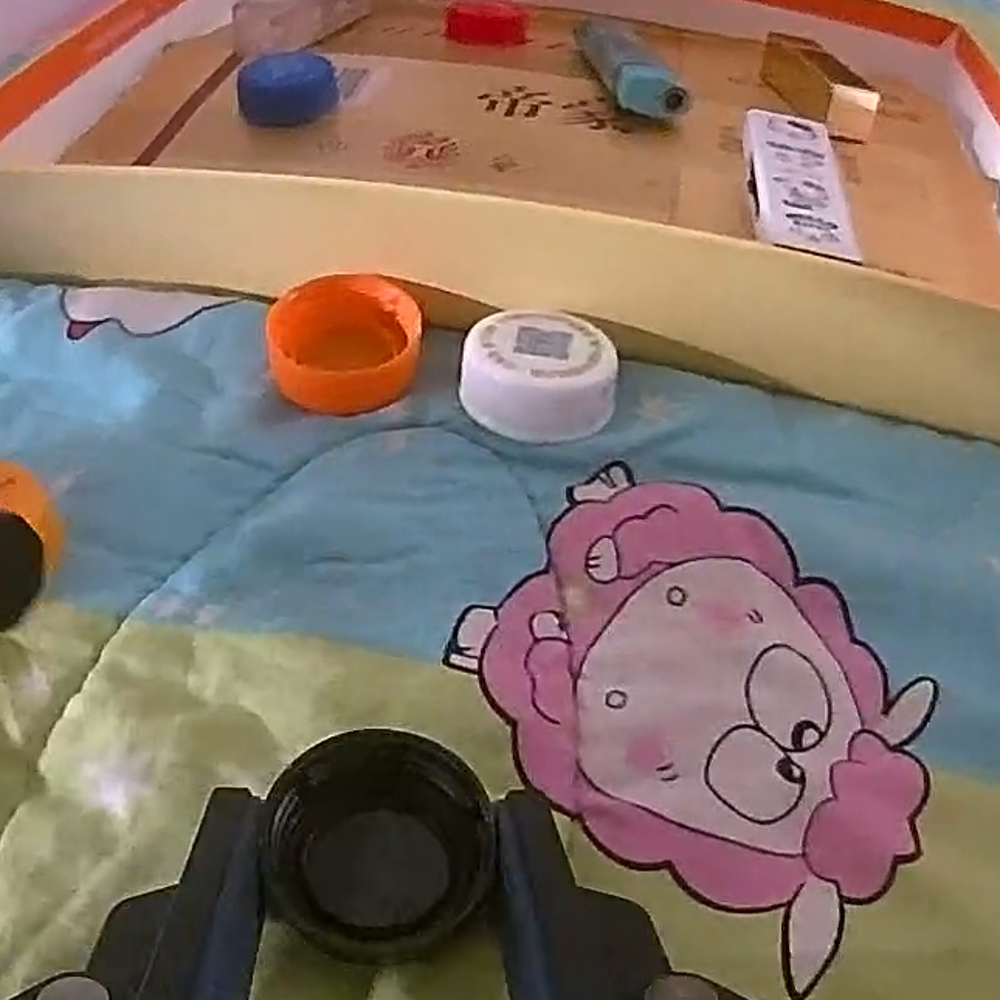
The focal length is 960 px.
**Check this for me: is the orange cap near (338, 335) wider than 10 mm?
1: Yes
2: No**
1

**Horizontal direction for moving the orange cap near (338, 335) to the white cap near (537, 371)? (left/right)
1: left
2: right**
2

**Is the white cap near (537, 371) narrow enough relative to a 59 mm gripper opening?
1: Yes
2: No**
1

